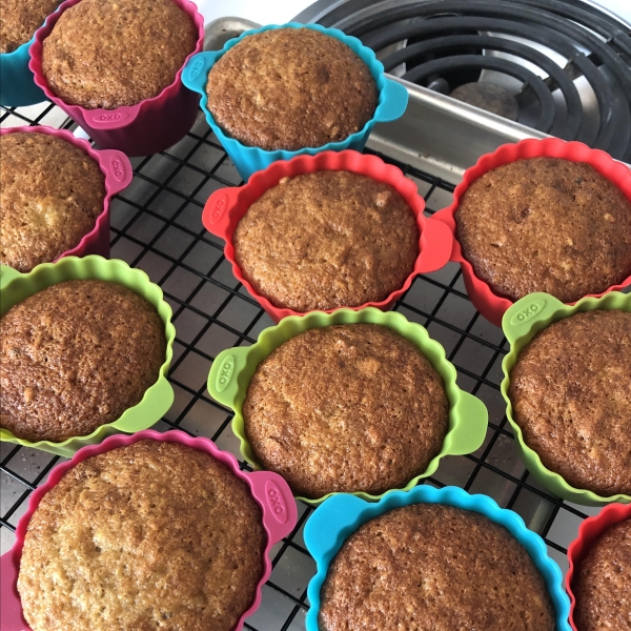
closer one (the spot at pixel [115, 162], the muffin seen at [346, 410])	muffin seen at [346, 410]
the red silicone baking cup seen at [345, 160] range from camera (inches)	15
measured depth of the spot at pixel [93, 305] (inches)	14
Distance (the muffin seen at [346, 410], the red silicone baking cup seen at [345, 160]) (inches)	4
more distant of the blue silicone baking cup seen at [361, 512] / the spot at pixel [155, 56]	spot at pixel [155, 56]
